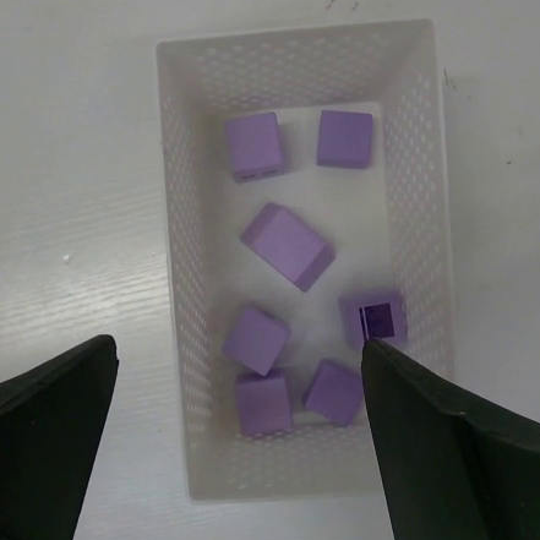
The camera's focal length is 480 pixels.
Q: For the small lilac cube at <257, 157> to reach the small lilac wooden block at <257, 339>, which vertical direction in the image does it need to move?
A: down
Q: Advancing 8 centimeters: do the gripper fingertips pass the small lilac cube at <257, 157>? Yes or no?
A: No.
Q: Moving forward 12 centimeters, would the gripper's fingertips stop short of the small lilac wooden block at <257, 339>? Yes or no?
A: No.
